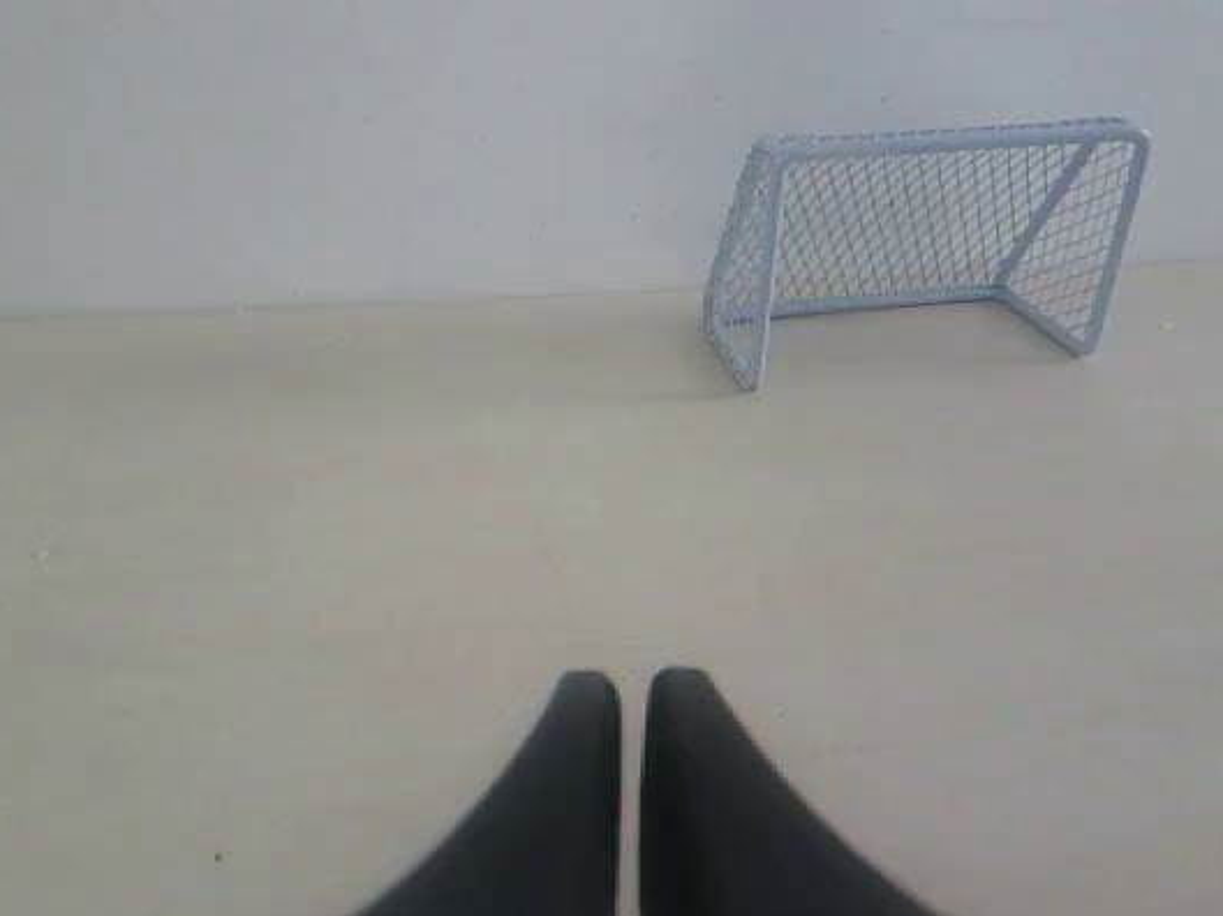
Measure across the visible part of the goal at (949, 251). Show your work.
True span ≈ 22.3 cm
Endpoints: (711, 266), (1127, 241)
Span in pixels = √((1127 − 711)² + (266 − 241)²) = 417 px
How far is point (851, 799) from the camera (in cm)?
35.9
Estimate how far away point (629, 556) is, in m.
0.471
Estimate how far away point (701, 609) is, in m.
0.441
